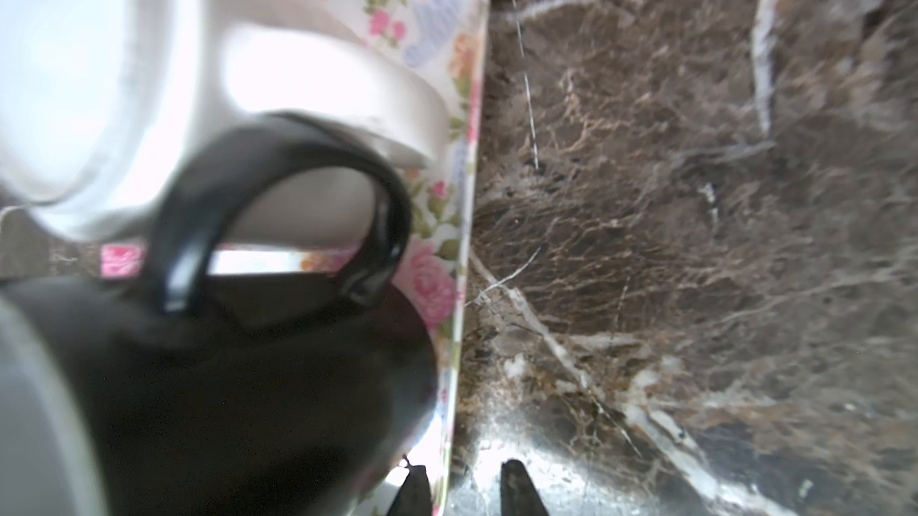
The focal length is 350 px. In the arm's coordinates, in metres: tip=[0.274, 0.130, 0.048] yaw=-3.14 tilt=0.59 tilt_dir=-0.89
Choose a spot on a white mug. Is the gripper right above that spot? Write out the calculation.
White mug: pixel (123, 69)
Where the gripper would land: (501, 427)
Offset right in the image ≈ -0.042 m
Offset up in the image ≈ 0.085 m
Image right, in the arm's axes = (cos(yaw), sin(yaw)) = (cos(-3.14), sin(-3.14)) = (-1.000, -0.002)
Image up, in the arm's axes = (-sin(yaw), cos(yaw)) = (0.002, -1.000)
Move = offset right × image right + offset up × image up = -0.042 × (-1.000, -0.002) + 0.085 × (0.002, -1.000) = (0.042, -0.085) m
New position = tip + move = (0.274, 0.130) + (0.042, -0.085) = (0.316, 0.045) m
Length of the move = √(0.042² + (-0.085)²) = 0.095 m
Lined up (within 0.02 m)? 0.095 ≥ 0.02, so no
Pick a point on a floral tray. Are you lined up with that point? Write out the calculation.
Floral tray: pixel (421, 20)
Where the gripper would land: (501, 427)
Offset right in the image ≈ -0.029 m
Offset up in the image ≈ 0.142 m
Image right, in the arm's axes = (cos(yaw), sin(yaw)) = (cos(-3.14), sin(-3.14)) = (-1.000, -0.002)
Image up, in the arm's axes = (-sin(yaw), cos(yaw)) = (0.002, -1.000)
Move = offset right × image right + offset up × image up = -0.029 × (-1.000, -0.002) + 0.142 × (0.002, -1.000) = (0.029, -0.142) m
New position = tip + move = (0.274, 0.130) + (0.029, -0.142) = (0.303, -0.012) m
Length of the move = √(0.029² + (-0.142)²) = 0.145 m
Lined up (within 0.02 m)? 0.145 ≥ 0.02, so no
